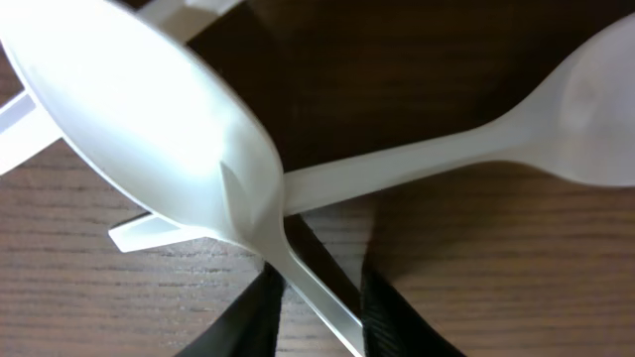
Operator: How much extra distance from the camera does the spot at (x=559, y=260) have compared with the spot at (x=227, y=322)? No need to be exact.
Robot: around 0.03 meters
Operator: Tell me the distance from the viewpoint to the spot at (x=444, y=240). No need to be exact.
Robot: around 0.09 meters
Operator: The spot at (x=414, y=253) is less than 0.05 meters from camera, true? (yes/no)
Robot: no
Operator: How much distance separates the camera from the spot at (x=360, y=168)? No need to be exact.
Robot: around 0.08 meters
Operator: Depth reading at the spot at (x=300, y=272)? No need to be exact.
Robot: around 0.09 meters
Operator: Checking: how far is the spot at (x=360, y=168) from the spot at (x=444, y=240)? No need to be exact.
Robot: around 0.03 meters
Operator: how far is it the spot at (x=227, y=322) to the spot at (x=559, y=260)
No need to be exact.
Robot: around 0.09 meters
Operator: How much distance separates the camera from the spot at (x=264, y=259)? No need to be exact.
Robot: around 0.09 meters
